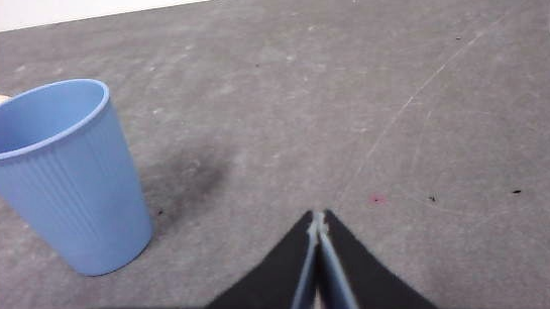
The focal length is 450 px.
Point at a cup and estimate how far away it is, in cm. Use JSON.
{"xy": [65, 175], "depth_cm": 23.1}
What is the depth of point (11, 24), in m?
0.812
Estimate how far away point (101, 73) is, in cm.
57.2
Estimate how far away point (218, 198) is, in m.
0.332
